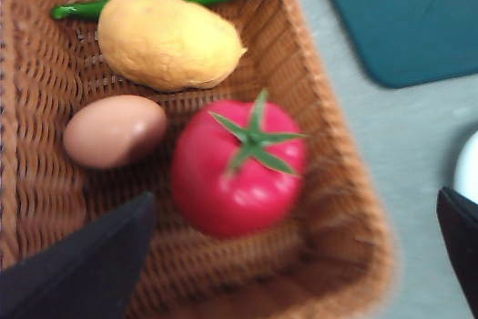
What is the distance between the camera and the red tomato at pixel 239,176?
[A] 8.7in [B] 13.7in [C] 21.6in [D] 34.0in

A

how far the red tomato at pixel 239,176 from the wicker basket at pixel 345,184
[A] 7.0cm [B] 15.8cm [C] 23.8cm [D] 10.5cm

A

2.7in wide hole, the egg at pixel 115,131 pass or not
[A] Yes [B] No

A

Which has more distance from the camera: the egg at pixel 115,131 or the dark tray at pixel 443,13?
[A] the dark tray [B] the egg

A

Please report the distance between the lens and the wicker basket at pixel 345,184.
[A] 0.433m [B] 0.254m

B

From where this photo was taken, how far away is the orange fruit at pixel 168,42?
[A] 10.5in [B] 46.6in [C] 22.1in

A

